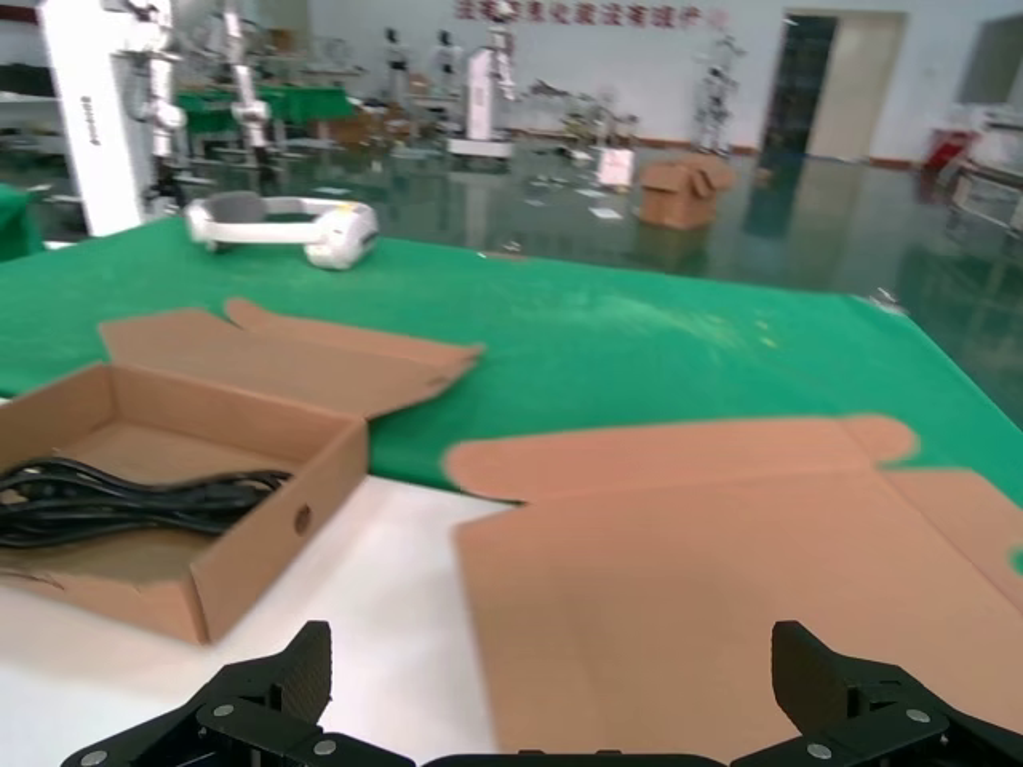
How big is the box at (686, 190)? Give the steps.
True size ≈ 39.3 cm
Endpoints: (683, 229), (690, 154)
Size in pixels = √((690 − 683)² + (229 − 154)²) = 75 px
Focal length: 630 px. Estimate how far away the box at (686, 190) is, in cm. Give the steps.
Depth = focal length × true size ÷ size in pixels = 630 × 39.3 ÷ 75 = 330.1 cm
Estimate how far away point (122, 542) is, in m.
0.389
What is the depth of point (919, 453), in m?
0.519
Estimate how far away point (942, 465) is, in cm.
50.6
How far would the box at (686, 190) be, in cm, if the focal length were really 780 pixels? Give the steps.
Depth = focal length × true size ÷ size in pixels = 780 × 39.3 ÷ 75 = 408.7 cm
